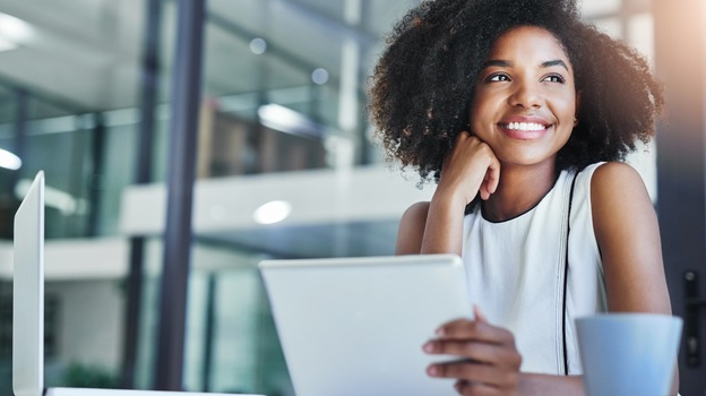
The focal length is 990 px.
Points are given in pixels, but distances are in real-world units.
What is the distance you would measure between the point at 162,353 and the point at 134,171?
2.97 feet

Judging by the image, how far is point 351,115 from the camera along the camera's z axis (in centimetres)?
384

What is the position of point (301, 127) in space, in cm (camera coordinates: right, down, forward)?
(-20, -28, 395)

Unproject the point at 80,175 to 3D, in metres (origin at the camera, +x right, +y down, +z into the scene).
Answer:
(-1.17, -0.09, 4.26)

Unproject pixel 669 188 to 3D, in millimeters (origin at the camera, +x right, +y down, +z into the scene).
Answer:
(833, -25, 2607)

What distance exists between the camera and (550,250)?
1.59 m

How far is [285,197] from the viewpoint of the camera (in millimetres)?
3978

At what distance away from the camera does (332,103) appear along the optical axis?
3.89 m

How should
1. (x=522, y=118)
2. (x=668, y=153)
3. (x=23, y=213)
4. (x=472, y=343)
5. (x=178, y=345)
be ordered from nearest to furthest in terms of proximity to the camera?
(x=472, y=343) < (x=23, y=213) < (x=522, y=118) < (x=668, y=153) < (x=178, y=345)

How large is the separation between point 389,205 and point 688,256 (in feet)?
4.34

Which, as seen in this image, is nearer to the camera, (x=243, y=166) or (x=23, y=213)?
(x=23, y=213)

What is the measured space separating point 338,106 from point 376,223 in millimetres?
504

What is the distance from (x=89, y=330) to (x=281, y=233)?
902 millimetres

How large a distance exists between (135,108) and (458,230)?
283 centimetres

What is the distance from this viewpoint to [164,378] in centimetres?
352

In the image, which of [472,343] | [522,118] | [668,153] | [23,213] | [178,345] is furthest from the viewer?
[178,345]

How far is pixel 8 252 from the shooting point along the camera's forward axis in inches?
174

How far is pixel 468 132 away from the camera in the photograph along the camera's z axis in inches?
70.2

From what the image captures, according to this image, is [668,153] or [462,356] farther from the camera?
[668,153]

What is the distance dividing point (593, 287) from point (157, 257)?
106 inches

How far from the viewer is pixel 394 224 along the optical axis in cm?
361

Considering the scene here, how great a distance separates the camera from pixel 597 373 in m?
0.92

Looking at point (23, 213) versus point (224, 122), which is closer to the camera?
point (23, 213)
